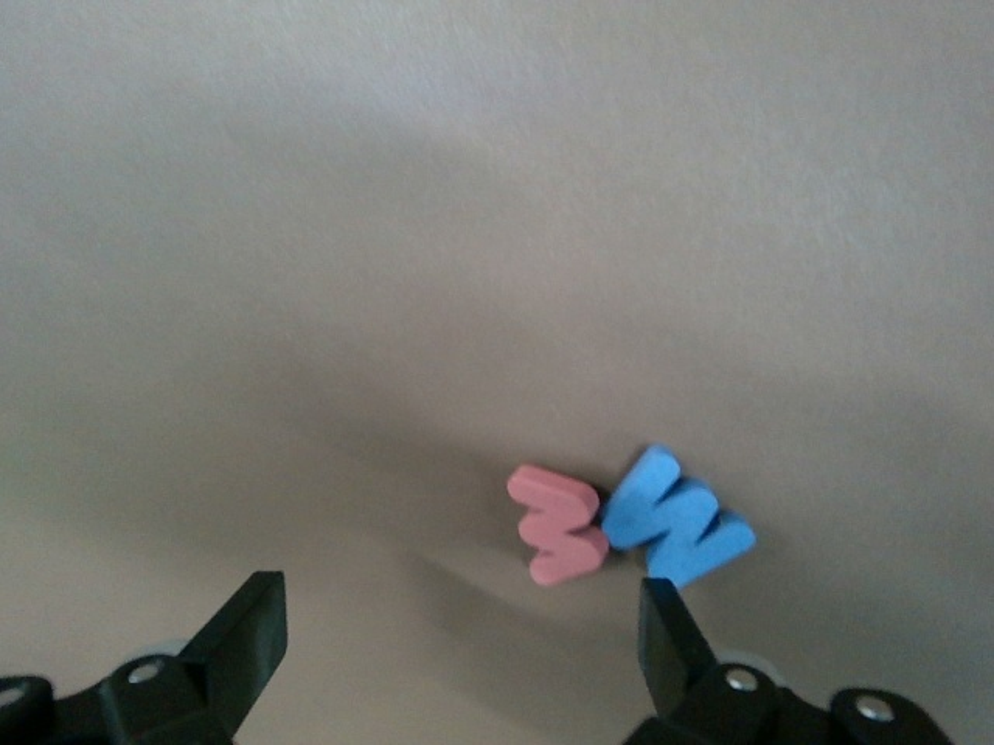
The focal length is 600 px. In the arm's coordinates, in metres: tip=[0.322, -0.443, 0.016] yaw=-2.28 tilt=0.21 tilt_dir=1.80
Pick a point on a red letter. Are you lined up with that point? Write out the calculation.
Red letter: pixel (555, 523)
Spot straight below the gripper: (477, 561)
Gap right in the picture ≈ 0.024 m
Gap up in the picture ≈ 0.017 m
Picture right, in the arm's axes = (cos(yaw), sin(yaw)) = (cos(-2.28), sin(-2.28)) = (-0.651, -0.759)
Picture up, in the arm's axes = (-sin(yaw), cos(yaw)) = (0.759, -0.651)
Move = gap right * picture right + gap up * picture up = 0.024 * (-0.651, -0.759) + 0.017 * (0.759, -0.651) = (-0.003, -0.029) m
Goal = tip + move = (0.322, -0.443) + (-0.003, -0.029) = (0.319, -0.472) m
Distance to move = sqrt((-0.003)^2 + (-0.029)^2) = 0.029 m
Lined up (within 0.02 m)? 0.029 >= 0.02, so no
